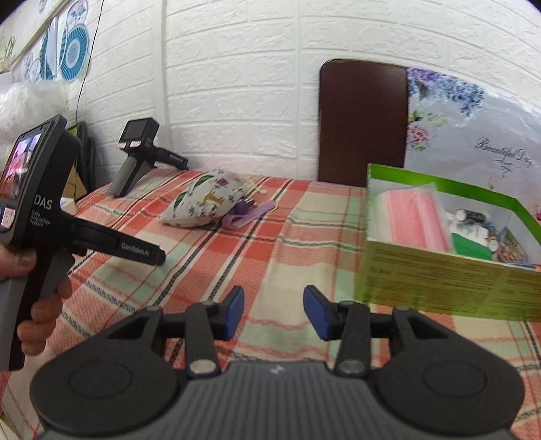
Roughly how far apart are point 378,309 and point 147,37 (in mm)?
731

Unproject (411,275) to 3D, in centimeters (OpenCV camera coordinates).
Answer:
(10.9, 3.3, 18.4)

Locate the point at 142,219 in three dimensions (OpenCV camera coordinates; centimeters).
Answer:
(-20.7, -2.3, 34.9)

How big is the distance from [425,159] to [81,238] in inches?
20.26

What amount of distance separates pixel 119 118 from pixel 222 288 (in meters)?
0.641

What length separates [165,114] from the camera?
0.519 meters

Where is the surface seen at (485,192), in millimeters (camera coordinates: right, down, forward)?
(323, -65, 288)

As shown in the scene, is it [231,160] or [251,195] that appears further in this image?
[231,160]

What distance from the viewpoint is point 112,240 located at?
156 mm

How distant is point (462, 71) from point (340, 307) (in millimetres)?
523

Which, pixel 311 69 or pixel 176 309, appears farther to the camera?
pixel 311 69

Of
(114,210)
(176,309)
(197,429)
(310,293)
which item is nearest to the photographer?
(197,429)

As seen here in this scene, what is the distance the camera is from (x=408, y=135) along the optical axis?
15.41 inches

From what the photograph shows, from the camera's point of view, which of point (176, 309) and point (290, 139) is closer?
point (176, 309)

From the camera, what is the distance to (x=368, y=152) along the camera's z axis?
43.9cm

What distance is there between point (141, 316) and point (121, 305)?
17.2cm

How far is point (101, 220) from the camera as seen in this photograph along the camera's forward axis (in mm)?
366

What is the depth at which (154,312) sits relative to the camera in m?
0.082

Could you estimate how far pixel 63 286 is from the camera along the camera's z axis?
0.472 feet

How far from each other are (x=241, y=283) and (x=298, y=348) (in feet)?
0.301

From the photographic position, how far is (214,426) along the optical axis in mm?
37

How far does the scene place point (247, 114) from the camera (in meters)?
0.485

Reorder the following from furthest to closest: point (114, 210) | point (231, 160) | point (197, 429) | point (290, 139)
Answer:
point (231, 160)
point (290, 139)
point (114, 210)
point (197, 429)
